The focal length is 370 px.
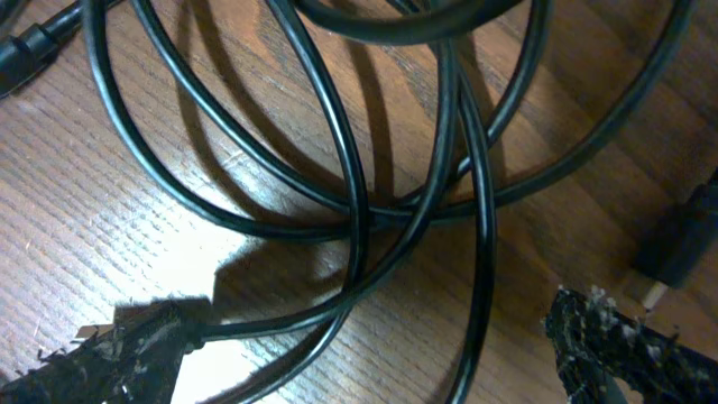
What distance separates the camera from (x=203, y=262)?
0.109 metres

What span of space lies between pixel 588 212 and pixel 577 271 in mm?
17

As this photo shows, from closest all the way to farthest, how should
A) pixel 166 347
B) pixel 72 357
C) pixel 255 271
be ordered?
pixel 72 357 < pixel 166 347 < pixel 255 271

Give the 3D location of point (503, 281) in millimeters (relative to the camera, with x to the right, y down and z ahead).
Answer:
(42, 23, 103)

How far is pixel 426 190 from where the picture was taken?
0.308 feet

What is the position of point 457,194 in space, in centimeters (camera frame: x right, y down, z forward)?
(2.8, -0.2, 10.0)

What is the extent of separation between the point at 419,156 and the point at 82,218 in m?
0.103

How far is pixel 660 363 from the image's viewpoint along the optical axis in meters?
0.062

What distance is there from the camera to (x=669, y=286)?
3.92 inches

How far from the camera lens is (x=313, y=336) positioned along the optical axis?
108mm

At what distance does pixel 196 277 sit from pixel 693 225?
0.135m

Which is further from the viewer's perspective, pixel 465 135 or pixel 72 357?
pixel 465 135

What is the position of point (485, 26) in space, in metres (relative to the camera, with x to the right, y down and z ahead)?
(0.034, -0.046, 0.095)

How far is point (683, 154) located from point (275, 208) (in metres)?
0.111

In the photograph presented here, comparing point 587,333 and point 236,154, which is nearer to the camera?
point 587,333

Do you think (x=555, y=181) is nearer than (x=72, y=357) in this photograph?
No

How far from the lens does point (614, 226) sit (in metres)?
0.099

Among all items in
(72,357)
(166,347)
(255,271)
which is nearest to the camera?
(72,357)

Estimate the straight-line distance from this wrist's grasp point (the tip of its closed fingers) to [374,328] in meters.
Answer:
0.014

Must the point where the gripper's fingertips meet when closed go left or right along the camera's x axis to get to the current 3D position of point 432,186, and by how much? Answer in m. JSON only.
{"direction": "right", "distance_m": 0.020}

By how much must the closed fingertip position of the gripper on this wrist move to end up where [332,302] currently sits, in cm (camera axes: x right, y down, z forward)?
(-0.6, -0.7, 0.4)

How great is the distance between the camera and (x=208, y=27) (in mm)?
101

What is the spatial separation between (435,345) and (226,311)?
0.064 m

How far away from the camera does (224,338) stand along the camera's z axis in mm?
106

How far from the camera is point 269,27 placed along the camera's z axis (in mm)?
99

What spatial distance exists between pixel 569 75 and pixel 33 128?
154mm

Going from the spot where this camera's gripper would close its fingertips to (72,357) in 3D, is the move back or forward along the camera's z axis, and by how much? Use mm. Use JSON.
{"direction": "back", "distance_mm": 29}
